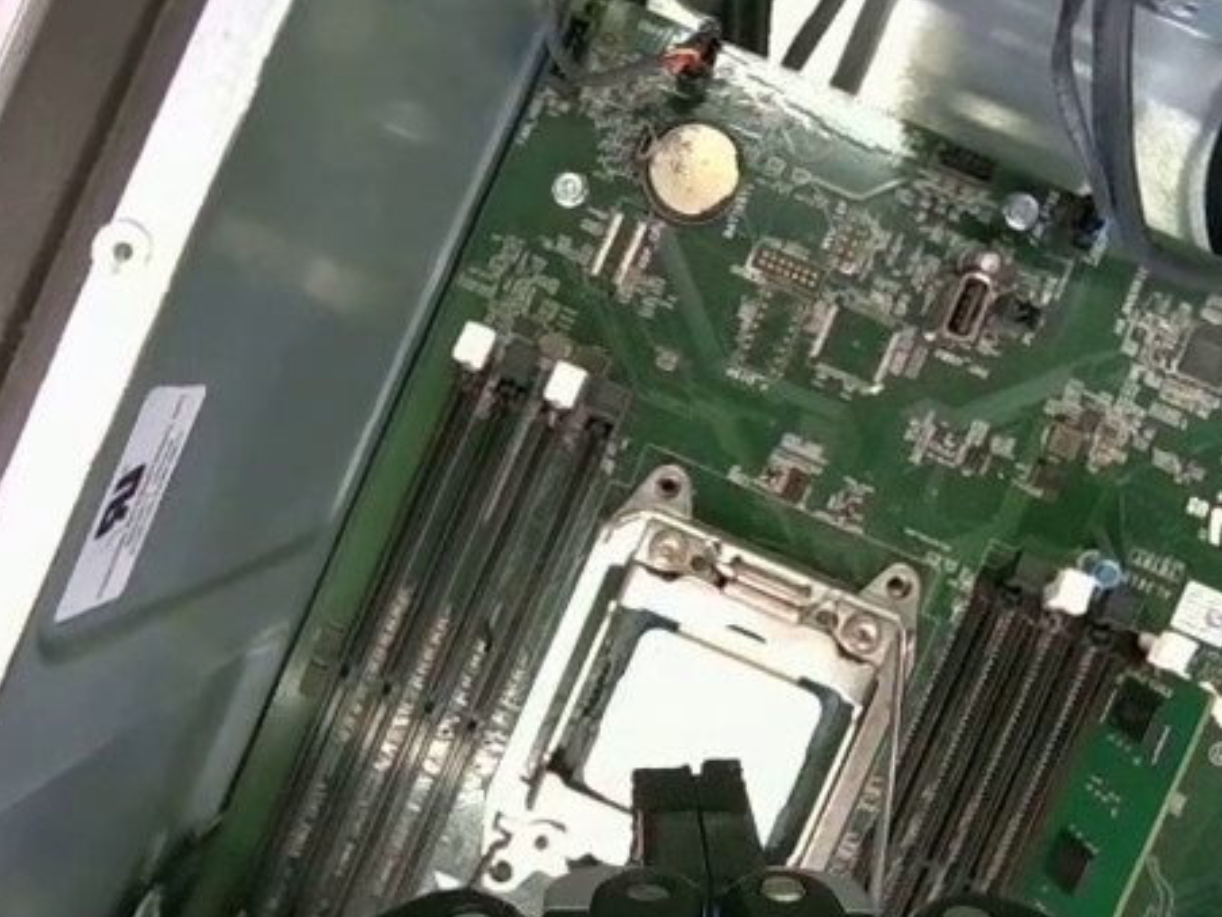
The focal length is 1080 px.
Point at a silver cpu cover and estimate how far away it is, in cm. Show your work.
Pixel: (698, 647)
Edges: (544, 663), (858, 795)
Apparent size = √((858 - 544)² + (795 - 663)²) = 341 px
Actual size ≈ 7.5 cm
Distance = focal length · actual size / apparent size = 1080 · 7.5 / 341 = 23.8 cm
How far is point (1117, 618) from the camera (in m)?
0.219
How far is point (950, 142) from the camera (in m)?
0.237
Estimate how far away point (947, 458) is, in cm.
23.9
